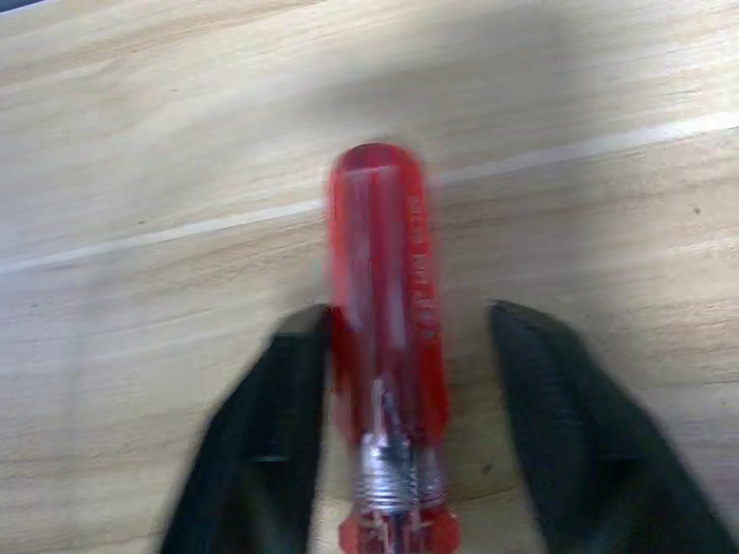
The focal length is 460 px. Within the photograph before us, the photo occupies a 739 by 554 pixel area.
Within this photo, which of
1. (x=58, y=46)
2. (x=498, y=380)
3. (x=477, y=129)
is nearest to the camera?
(x=498, y=380)

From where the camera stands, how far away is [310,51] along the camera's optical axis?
13.7cm

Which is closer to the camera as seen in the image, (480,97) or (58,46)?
(480,97)

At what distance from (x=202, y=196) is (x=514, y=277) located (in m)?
0.091

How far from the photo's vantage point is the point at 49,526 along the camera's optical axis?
0.122 m

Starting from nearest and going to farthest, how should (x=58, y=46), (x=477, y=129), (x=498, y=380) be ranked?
(x=498, y=380)
(x=477, y=129)
(x=58, y=46)

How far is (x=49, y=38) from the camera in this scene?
16.9cm

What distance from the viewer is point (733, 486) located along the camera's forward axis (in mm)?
89

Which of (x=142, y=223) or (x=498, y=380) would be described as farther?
(x=142, y=223)

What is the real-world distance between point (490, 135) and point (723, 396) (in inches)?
3.13

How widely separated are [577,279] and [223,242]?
0.094 metres

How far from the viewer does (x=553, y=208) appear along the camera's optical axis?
0.364ft

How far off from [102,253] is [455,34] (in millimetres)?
124

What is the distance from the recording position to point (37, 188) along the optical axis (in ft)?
0.503

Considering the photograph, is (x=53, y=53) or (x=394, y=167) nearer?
(x=394, y=167)

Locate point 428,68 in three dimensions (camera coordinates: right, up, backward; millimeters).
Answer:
(17, 59, -127)

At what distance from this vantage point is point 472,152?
0.387ft

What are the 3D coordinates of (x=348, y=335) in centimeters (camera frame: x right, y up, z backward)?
(-0.4, -1.2, -10.1)

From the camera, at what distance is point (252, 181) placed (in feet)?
0.430

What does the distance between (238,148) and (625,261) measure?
0.109 metres

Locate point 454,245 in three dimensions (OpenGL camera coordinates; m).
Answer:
(0.021, 0.008, -0.112)

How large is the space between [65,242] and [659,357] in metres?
0.170

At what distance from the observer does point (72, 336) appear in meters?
0.135
